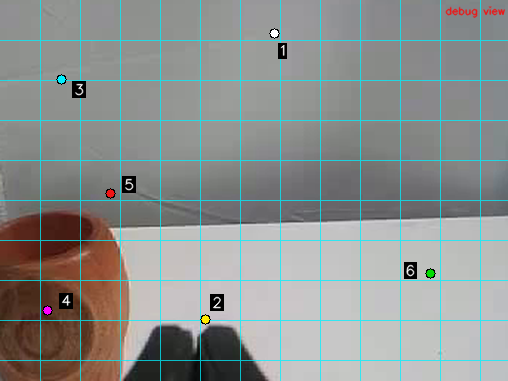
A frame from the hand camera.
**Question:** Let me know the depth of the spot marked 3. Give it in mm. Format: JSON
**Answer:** {"result_mm": 804}

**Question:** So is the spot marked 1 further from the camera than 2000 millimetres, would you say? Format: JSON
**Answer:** {"result": false}

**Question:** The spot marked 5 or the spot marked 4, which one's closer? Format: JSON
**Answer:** {"result": "spot marked 4"}

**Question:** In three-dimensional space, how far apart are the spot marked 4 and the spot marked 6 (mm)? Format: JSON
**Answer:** {"result_mm": 344}

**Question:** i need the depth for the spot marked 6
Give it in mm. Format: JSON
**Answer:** {"result_mm": 643}

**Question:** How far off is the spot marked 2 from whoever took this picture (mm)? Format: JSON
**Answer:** {"result_mm": 585}

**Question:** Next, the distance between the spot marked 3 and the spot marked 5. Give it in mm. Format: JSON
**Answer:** {"result_mm": 144}

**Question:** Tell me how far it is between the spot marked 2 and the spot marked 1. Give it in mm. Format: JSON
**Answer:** {"result_mm": 339}

